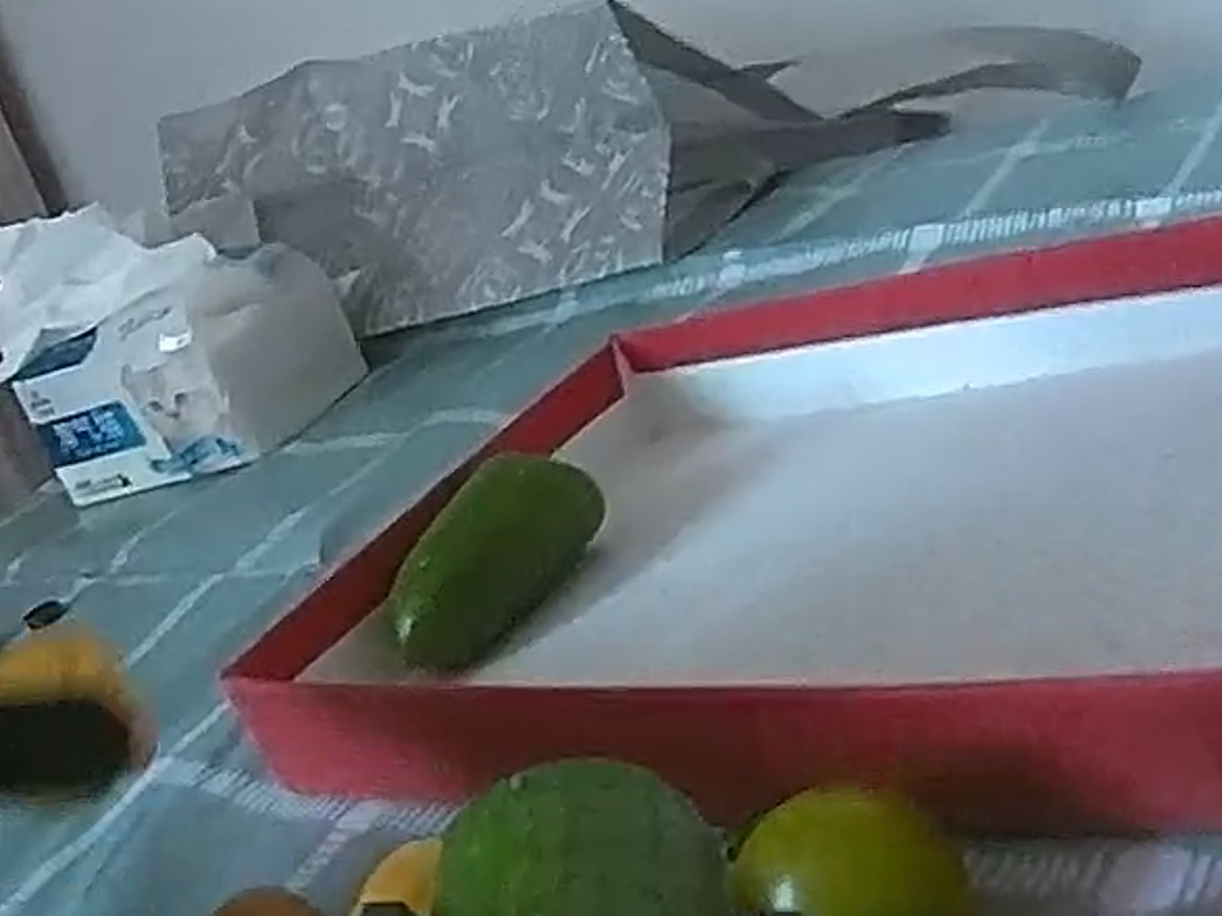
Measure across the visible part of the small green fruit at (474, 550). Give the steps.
Real span ≈ 3.6 cm
Edge pixels: (436, 517), (543, 610)
Span in pixels = sqrt((543 - 436)^2 + (610 - 517)^2) = 142 px
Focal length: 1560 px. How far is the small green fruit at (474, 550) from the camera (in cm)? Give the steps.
Distance = focal length * real span / span in pixels = 1560 * 3.6 / 142 = 39.5 cm
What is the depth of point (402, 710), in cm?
31.9
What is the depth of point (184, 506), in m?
0.636
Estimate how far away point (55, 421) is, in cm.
69.6
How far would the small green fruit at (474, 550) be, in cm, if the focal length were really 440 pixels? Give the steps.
Distance = focal length * real span / span in pixels = 440 * 3.6 / 142 = 11.2 cm
